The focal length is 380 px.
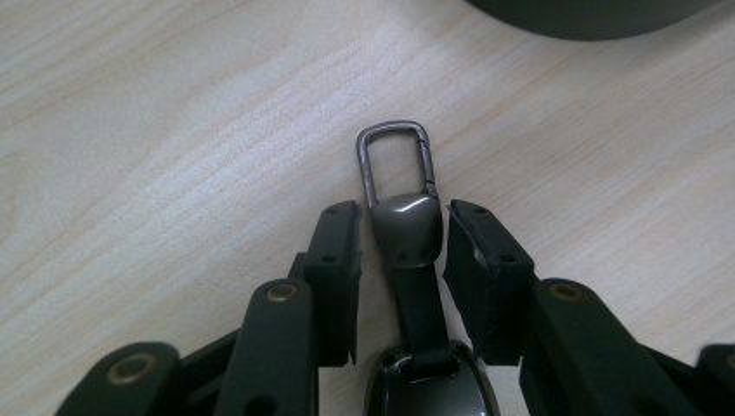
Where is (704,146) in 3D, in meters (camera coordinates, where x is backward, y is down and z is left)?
(-0.125, -0.021, -0.112)

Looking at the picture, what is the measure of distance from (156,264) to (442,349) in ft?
0.282

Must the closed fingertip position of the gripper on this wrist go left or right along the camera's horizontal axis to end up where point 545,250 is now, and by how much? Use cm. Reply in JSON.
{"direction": "right", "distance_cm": 4.8}

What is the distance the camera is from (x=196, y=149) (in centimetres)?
11.1

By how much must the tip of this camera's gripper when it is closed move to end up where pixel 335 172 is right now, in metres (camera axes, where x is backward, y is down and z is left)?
(-0.001, -0.018, 0.019)

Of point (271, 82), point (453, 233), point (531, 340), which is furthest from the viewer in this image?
point (271, 82)

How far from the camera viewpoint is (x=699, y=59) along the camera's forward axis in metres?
0.122

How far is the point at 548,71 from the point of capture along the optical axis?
11.8cm

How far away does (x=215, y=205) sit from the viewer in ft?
0.369

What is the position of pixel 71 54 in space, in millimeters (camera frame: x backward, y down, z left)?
(-106, -44, 84)

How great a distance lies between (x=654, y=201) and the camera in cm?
12.4

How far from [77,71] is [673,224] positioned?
192mm

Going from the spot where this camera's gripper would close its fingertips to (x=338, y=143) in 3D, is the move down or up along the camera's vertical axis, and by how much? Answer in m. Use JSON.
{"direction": "up", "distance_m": 0.027}

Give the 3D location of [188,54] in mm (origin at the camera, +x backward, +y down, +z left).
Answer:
(-109, -45, 52)

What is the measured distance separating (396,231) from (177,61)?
3.16 inches

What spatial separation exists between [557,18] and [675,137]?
2.35 inches

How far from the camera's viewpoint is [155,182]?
11.1 cm

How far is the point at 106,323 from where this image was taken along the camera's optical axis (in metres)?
0.112

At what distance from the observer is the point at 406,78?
11.5 cm

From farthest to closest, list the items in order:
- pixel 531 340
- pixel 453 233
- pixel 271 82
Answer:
pixel 271 82
pixel 453 233
pixel 531 340

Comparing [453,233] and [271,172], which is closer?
[453,233]

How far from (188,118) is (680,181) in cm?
15.9

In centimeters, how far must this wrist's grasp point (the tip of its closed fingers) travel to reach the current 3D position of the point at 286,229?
3.4

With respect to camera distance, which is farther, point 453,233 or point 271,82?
point 271,82

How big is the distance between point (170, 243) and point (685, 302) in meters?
0.170

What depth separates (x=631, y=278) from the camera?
0.125 meters
